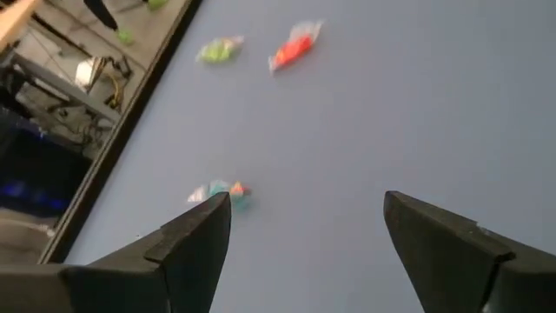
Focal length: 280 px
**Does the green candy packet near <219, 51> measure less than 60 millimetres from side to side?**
yes

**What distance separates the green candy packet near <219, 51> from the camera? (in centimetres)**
38.6

